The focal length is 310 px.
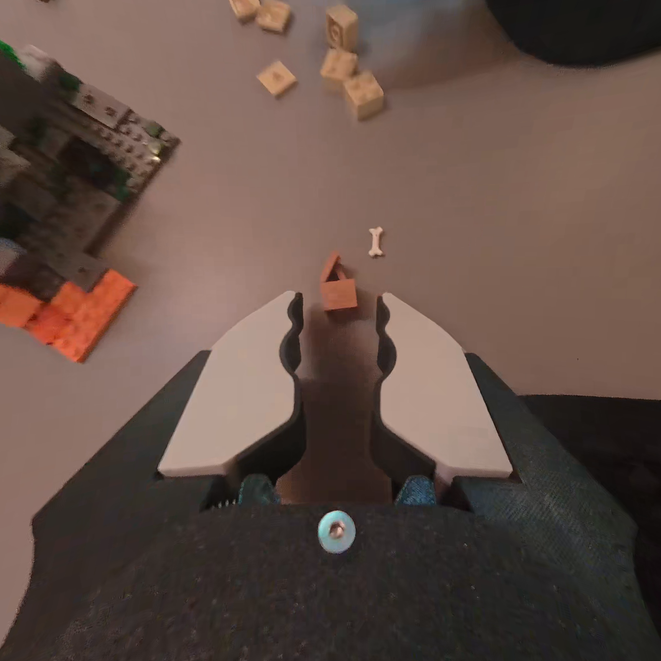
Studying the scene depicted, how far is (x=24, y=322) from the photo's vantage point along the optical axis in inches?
6.40

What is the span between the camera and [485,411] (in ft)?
0.243

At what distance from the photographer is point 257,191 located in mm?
167

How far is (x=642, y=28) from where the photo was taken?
0.458 feet

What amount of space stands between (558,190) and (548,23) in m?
0.085

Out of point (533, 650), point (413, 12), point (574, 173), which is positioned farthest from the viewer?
point (413, 12)

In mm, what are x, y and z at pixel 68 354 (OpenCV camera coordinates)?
(-131, 12, 161)

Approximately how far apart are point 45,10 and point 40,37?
20 mm

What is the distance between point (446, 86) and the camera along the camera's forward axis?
6.36 inches

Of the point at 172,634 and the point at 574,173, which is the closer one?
the point at 172,634

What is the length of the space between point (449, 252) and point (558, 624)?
0.138 m

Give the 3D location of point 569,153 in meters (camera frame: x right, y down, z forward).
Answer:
(0.122, -0.091, 0.149)

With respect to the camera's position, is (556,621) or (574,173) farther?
(574,173)

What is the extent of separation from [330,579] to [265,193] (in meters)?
0.167

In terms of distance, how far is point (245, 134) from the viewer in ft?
0.564

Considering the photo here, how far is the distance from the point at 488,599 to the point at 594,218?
0.572 ft

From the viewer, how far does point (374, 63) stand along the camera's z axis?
0.168 metres

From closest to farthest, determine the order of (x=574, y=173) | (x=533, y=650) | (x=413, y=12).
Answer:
(x=533, y=650), (x=574, y=173), (x=413, y=12)

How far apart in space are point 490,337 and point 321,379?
0.083m

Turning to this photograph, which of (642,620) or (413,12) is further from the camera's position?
(413,12)

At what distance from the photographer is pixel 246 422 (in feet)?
0.238

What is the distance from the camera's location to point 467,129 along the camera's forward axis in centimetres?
15.7

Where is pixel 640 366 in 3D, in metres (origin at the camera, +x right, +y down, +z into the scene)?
(0.140, 0.016, 0.134)
